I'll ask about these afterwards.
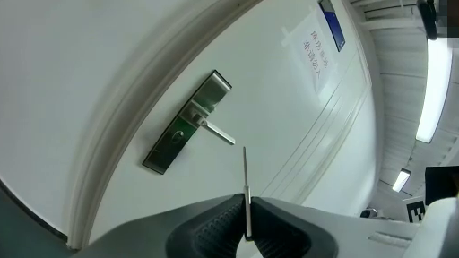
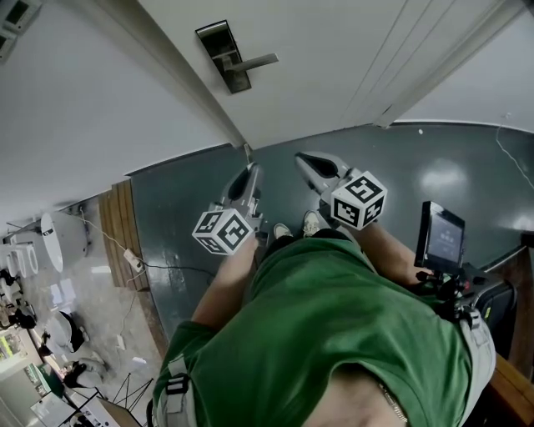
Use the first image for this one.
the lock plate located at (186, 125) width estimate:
0.067 m
